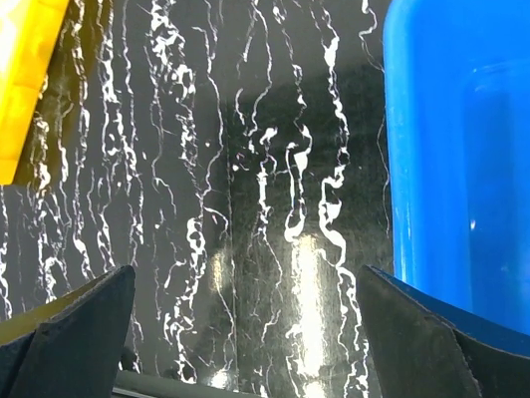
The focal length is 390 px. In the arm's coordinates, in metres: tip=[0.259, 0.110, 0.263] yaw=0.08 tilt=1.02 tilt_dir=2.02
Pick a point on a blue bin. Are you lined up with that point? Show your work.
Blue bin: pixel (474, 48)
Going straight down, the gripper lands at: (384, 254)
Gap right in the picture ≈ 0.080 m
Gap up in the picture ≈ 0.158 m
Picture right, in the arm's axes = (cos(yaw), sin(yaw)) = (cos(0.08), sin(0.08)) = (0.997, 0.080)
Picture up, in the arm's axes = (-sin(yaw), cos(yaw)) = (-0.080, 0.997)
Move = gap right × picture right + gap up × picture up = 0.080 × (0.997, 0.080) + 0.158 × (-0.080, 0.997) = (0.067, 0.164) m
Goal = tip + move = (0.259, 0.110) + (0.067, 0.164) = (0.326, 0.274) m
Length of the move = √(0.067² + 0.164²) = 0.177 m
Lined up (within 0.02 m)? 0.177 ≥ 0.02, so no
